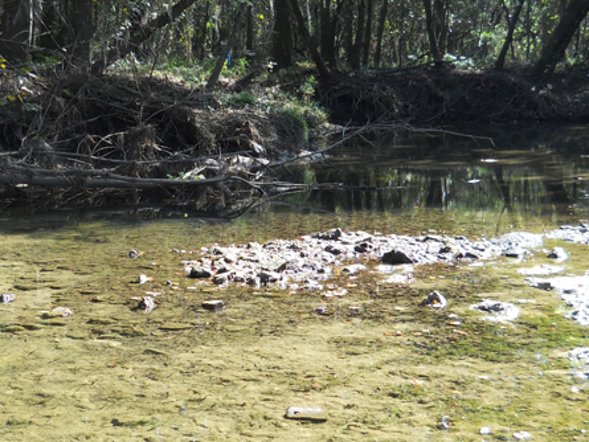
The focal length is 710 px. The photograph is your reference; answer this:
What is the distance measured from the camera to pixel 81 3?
11408mm

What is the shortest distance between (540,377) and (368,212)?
4.60 meters

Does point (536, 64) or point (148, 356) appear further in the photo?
point (536, 64)

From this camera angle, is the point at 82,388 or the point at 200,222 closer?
the point at 82,388

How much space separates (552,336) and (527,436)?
120cm

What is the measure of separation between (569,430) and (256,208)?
5.80 meters

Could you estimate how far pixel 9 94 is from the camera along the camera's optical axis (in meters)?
8.52

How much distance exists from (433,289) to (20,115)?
653cm

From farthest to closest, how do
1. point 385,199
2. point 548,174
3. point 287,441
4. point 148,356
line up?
1. point 548,174
2. point 385,199
3. point 148,356
4. point 287,441

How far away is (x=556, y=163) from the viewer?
12019 mm

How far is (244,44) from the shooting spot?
28.7 meters

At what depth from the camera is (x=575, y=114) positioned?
21141 mm

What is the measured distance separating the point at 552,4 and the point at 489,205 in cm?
2881

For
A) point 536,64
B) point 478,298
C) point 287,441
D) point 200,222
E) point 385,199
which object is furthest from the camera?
point 536,64

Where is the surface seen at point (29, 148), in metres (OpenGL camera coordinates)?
(-3.13, 0.85, -8.27)

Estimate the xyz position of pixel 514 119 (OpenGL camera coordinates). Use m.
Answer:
(6.37, 2.95, -21.32)

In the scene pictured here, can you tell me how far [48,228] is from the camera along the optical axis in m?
6.96

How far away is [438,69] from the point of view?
71.9 feet

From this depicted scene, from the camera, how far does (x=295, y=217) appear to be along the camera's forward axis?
25.1ft

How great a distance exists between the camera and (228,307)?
4437 millimetres

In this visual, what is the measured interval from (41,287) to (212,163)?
4.64 m

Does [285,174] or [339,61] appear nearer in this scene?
[285,174]

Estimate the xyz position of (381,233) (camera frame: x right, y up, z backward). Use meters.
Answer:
(0.79, -0.12, -6.60)
